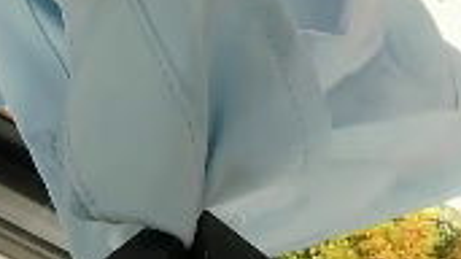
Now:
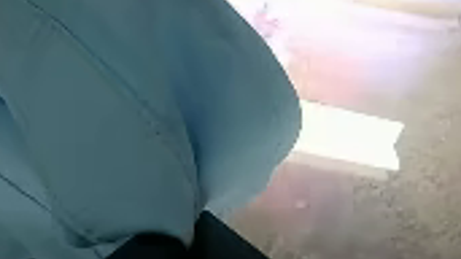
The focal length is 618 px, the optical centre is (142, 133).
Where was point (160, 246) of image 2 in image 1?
on the gripper
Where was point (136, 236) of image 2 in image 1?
on the gripper
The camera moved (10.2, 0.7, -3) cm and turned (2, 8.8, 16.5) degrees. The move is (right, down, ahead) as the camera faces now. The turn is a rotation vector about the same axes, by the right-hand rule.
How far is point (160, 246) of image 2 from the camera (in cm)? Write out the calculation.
Same point in image 1: it moves with the camera, so can't triangulate
Depth by eye ≈ 13.8 cm
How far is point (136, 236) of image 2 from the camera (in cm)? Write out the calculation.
Same point in image 1: it moves with the camera, so can't triangulate
Depth by eye ≈ 14.4 cm
